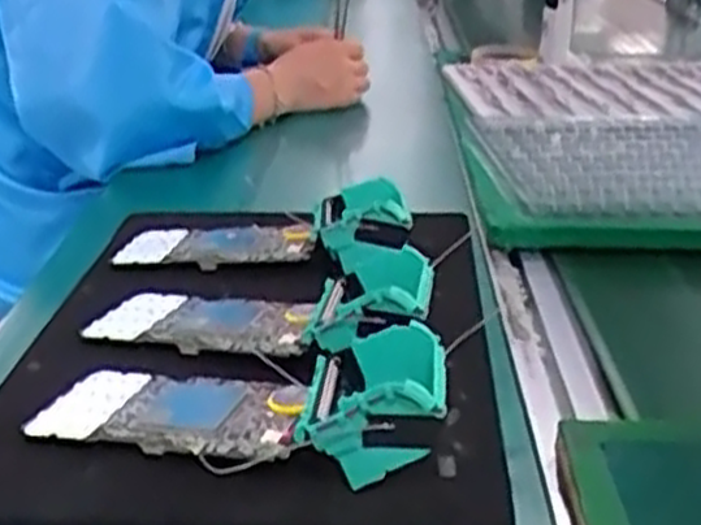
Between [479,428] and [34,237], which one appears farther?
[34,237]

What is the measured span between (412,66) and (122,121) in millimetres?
922

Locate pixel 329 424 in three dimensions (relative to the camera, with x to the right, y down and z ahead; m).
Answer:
(-0.009, 0.068, 0.401)

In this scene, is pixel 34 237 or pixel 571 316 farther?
pixel 34 237

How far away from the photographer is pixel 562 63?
127.6cm

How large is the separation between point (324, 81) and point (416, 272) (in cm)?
55.9

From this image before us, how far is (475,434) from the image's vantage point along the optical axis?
0.45m

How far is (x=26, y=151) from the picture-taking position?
0.99 metres

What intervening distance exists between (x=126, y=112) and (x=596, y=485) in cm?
60.1

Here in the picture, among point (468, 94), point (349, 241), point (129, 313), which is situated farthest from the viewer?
point (468, 94)

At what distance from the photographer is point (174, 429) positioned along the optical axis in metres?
0.43

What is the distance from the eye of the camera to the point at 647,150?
910mm

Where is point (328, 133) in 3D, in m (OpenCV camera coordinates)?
(-0.023, -0.136, 1.004)

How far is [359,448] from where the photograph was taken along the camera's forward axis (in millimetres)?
403

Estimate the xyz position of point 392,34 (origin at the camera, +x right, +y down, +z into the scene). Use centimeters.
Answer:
(8.0, -43.9, 183.1)

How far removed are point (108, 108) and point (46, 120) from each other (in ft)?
0.27

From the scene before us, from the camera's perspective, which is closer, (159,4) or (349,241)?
(349,241)

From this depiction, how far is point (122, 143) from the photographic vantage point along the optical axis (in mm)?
864

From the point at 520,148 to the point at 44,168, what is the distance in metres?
0.51

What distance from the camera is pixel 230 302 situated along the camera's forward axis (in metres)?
0.57

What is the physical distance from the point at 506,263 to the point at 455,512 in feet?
0.97

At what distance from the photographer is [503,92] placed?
109.0 centimetres

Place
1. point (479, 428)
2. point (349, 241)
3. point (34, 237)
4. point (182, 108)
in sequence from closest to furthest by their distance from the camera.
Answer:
1. point (479, 428)
2. point (349, 241)
3. point (182, 108)
4. point (34, 237)
